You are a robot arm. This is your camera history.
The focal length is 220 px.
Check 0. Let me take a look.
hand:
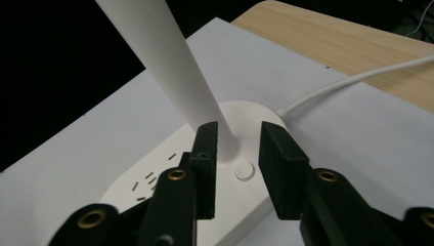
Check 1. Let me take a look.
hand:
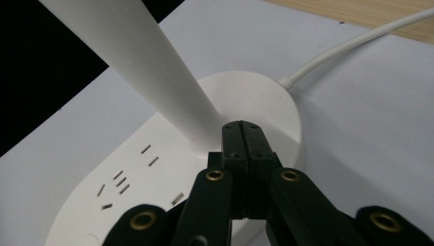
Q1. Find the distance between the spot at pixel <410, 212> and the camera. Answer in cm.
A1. 10.5 cm

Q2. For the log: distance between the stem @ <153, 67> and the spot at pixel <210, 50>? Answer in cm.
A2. 16.2 cm

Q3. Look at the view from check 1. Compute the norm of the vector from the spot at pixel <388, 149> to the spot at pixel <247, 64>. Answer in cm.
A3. 12.1 cm

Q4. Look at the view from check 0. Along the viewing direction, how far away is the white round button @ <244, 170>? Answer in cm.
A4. 16.3 cm

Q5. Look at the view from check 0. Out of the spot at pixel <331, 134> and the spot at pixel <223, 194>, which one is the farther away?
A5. the spot at pixel <331, 134>

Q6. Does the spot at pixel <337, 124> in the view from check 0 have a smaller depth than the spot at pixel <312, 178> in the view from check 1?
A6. no

